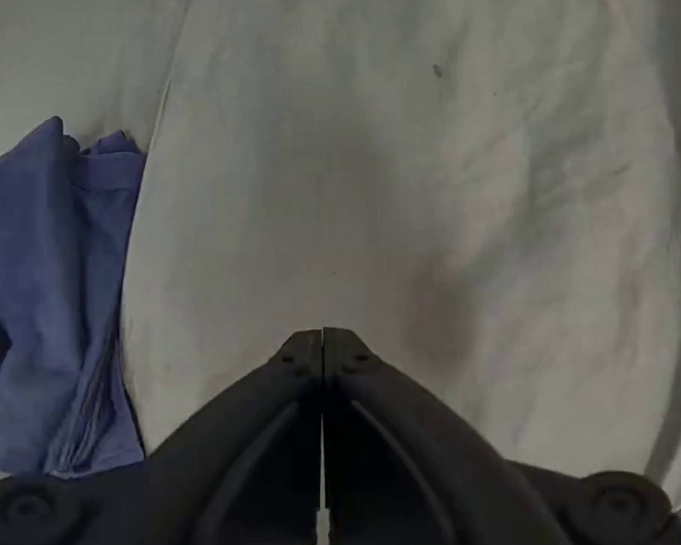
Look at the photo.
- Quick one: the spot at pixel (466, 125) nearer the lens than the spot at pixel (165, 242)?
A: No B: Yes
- B
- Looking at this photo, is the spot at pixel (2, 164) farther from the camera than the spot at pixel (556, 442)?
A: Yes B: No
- A
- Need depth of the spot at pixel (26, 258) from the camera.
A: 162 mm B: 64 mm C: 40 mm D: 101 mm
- A
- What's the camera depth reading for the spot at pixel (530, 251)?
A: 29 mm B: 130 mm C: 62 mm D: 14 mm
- B
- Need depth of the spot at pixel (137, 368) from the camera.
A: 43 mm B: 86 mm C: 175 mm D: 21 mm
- C
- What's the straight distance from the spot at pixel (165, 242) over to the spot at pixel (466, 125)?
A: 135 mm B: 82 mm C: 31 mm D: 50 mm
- A
